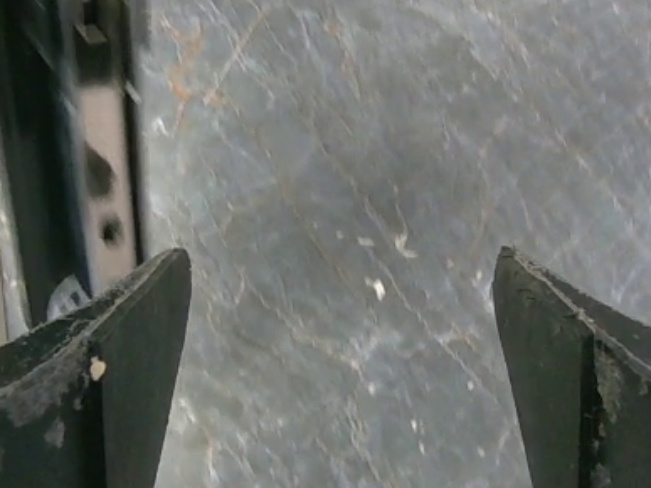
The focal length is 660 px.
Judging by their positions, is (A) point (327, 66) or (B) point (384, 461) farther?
(A) point (327, 66)

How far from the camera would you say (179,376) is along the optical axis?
299mm

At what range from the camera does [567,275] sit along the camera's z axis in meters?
0.332

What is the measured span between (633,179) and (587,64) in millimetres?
68

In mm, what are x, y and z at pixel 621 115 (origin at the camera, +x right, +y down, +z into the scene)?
(163, -70, 349)

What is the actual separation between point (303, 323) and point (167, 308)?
17.6 centimetres

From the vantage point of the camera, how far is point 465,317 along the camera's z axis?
321mm

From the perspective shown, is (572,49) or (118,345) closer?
(118,345)

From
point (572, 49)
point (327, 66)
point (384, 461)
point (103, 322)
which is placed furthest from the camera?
point (572, 49)

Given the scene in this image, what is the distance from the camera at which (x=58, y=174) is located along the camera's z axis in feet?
0.513

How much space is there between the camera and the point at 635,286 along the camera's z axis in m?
0.337

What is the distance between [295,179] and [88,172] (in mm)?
167

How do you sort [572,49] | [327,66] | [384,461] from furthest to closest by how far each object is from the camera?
1. [572,49]
2. [327,66]
3. [384,461]

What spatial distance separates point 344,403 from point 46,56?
0.209 m

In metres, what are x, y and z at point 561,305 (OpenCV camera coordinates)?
(0.039, 0.010, 0.108)

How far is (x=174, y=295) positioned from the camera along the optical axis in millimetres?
141

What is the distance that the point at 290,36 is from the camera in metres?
0.327

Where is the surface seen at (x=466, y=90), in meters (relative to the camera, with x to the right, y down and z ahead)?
(0.074, -0.081, 0.338)

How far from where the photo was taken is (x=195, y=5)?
322 mm

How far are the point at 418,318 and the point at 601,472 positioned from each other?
0.740 feet

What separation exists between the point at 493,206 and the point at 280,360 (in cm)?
13.1

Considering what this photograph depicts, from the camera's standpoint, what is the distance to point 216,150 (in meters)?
0.314

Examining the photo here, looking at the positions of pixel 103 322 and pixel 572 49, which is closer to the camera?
pixel 103 322
